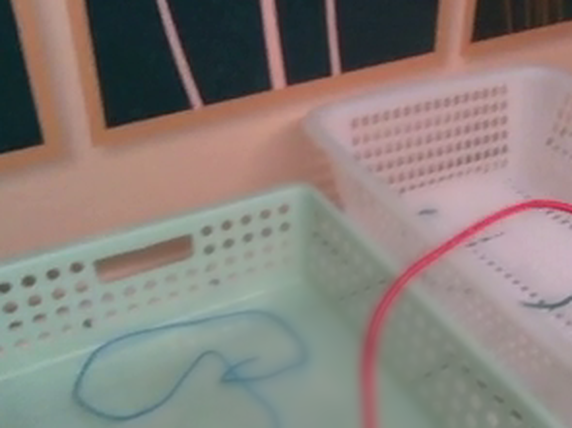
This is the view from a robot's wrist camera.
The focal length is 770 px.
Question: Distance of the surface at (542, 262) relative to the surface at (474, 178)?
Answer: about 12.6 centimeters

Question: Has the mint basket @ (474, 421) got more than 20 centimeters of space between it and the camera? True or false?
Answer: true

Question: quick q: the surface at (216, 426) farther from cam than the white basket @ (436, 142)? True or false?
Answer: false

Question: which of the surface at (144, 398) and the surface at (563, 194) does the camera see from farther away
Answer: the surface at (563, 194)

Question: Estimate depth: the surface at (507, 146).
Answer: about 71.1 centimeters

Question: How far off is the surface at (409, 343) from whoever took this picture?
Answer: about 47.0 centimeters

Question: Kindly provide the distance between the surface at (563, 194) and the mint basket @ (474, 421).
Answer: about 32.1 centimeters

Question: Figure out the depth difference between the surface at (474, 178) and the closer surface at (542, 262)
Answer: about 9.8 centimeters

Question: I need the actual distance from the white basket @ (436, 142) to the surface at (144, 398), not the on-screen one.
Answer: about 33.9 centimeters

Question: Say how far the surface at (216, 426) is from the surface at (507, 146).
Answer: about 39.7 centimeters

